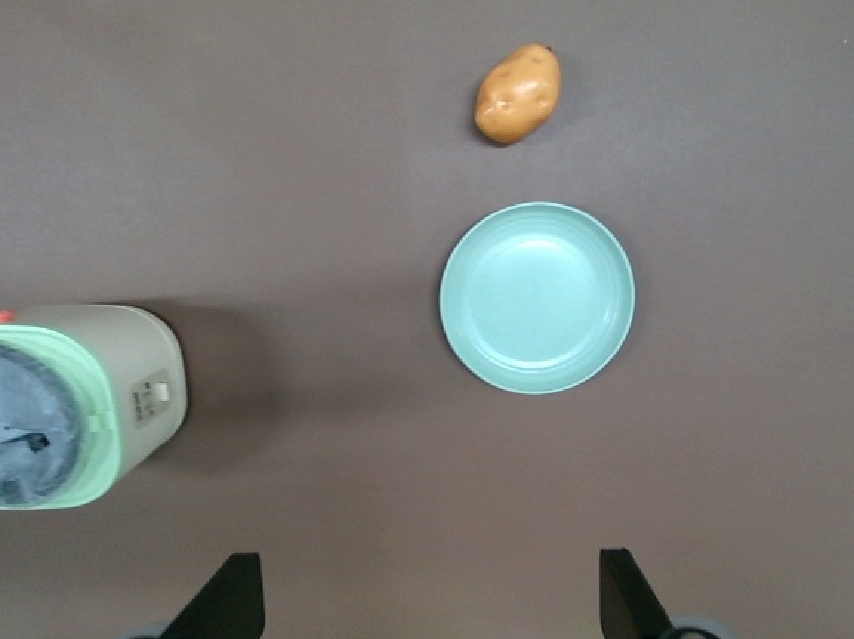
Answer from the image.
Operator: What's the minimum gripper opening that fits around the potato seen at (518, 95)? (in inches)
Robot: roughly 2.6 inches
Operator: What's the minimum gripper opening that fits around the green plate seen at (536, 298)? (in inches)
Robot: roughly 7.9 inches
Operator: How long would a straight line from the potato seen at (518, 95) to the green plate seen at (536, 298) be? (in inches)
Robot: About 7.8 inches, straight-line.
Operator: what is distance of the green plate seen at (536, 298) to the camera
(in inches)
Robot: About 23.6 inches from the camera.
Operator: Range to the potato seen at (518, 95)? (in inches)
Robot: The potato seen at (518, 95) sits about 20.0 inches away.
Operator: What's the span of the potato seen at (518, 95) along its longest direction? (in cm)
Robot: It measures roughly 9.4 centimeters.
